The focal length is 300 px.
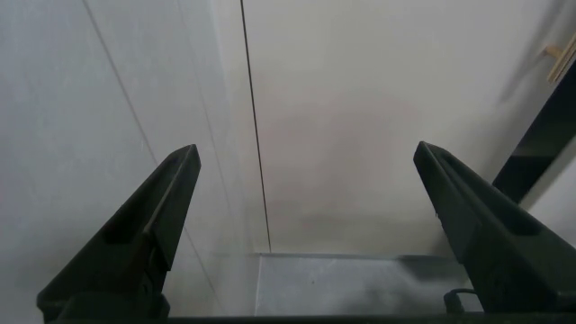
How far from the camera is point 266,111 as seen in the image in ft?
1.331

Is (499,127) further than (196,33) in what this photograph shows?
Yes

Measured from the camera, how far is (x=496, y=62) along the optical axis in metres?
0.347

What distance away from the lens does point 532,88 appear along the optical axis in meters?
0.372

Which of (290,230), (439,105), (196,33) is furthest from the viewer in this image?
(290,230)

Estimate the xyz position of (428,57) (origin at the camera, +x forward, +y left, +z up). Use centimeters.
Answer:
(34.5, -16.7, 12.7)

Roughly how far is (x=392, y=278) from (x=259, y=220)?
37.8 centimetres

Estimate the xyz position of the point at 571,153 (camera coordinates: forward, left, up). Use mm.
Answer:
(437, -426, 17)

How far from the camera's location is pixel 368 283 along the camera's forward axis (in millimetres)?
704

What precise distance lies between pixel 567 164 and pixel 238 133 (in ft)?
1.663

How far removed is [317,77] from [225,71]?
0.375 feet

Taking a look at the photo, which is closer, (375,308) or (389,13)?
(389,13)

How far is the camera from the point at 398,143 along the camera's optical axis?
1.447 feet

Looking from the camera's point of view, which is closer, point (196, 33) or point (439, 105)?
point (196, 33)

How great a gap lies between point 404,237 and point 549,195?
253mm

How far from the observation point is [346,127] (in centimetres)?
42.4

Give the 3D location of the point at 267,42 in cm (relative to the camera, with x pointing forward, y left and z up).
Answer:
(33.7, 2.2, 14.0)

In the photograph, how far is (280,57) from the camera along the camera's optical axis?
0.350 metres

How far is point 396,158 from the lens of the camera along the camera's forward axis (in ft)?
1.519

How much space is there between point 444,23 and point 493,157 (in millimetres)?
255

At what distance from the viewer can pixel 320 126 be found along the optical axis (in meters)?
0.423

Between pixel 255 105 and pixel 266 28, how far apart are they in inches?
4.14

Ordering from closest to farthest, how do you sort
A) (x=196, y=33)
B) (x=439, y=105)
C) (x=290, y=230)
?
1. (x=196, y=33)
2. (x=439, y=105)
3. (x=290, y=230)
